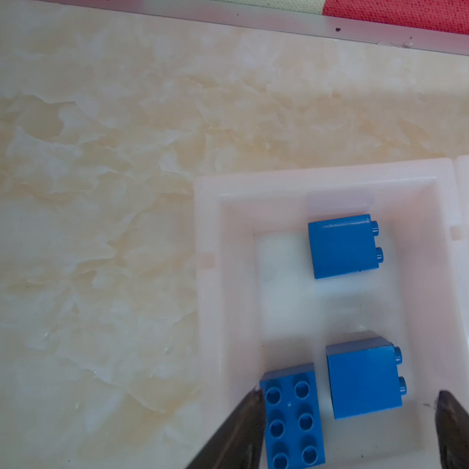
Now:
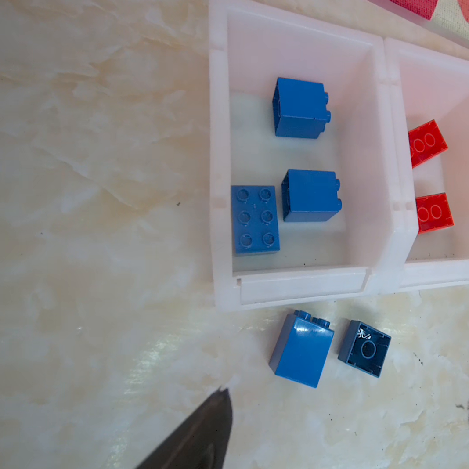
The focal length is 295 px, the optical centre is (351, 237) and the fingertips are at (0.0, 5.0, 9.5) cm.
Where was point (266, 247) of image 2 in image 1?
[307, 465]
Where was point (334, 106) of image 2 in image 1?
[389, 223]
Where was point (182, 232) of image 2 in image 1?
[209, 436]
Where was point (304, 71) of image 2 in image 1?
[342, 206]
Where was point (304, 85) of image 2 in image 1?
[342, 226]
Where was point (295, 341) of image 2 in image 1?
out of view
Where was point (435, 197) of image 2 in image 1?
out of view
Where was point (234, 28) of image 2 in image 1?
[236, 205]
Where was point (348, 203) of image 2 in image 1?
[416, 366]
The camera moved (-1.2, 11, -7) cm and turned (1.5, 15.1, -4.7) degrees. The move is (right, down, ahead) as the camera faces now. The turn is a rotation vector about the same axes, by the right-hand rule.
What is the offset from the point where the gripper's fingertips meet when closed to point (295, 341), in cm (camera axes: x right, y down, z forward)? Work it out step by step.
Match in image 1: out of view, so can't triangulate
Depth ≈ 20.4 cm
Right of the camera ≈ -3.8 cm
Down from the camera ≈ 6.7 cm
From the fingertips = (right, down, depth) - fingertips = (-3.8, 6.7, 20.4) - (0.0, 5.0, 9.5) = (-3.8, 1.7, 10.9) cm
Between the fingers? no
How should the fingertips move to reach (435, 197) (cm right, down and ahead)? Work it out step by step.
Match in image 1: out of view, so can't triangulate
Depth ≈ 28.3 cm
Right of the camera ≈ 8.1 cm
Down from the camera ≈ -3.6 cm
From the fingertips = (right, down, depth) - fingertips = (8.1, -3.6, 28.3) - (0.0, 5.0, 9.5) = (8.1, -8.6, 18.8) cm
Between the fingers? no
